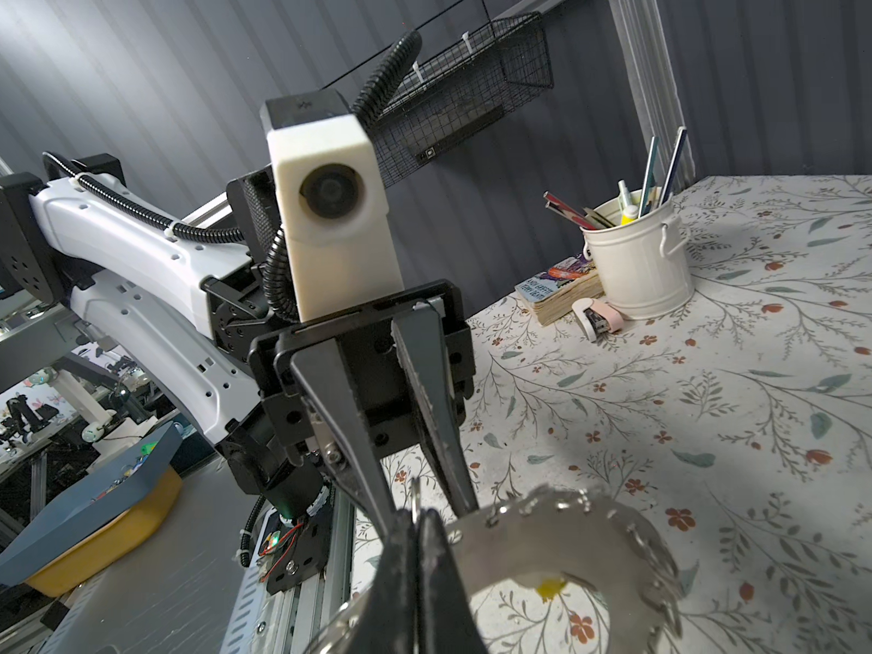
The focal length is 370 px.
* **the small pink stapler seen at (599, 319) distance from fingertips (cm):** 41.4
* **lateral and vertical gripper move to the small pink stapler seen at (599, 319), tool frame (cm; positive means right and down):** [22.3, 11.2]
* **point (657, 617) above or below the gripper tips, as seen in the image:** below
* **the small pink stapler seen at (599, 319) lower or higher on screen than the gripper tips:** higher
